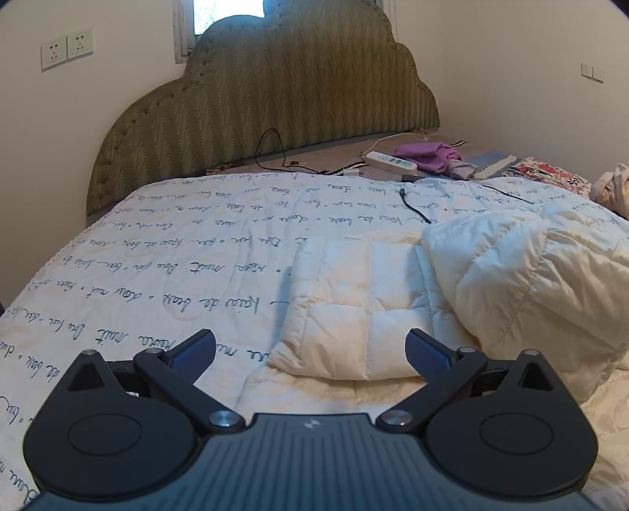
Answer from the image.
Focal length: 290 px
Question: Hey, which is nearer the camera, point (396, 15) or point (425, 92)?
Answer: point (396, 15)

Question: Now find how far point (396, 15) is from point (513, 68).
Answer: roughly 33.8 inches

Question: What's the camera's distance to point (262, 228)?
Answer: roughly 17.8 inches

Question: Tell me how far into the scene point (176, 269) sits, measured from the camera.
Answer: roughly 14.2 inches

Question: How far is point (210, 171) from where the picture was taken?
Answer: roughly 35.6 inches

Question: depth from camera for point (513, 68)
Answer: roughly 50.2 inches

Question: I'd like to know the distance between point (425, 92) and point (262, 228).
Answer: roughly 69.2 inches

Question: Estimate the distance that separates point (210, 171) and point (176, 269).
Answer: roughly 25.3 inches

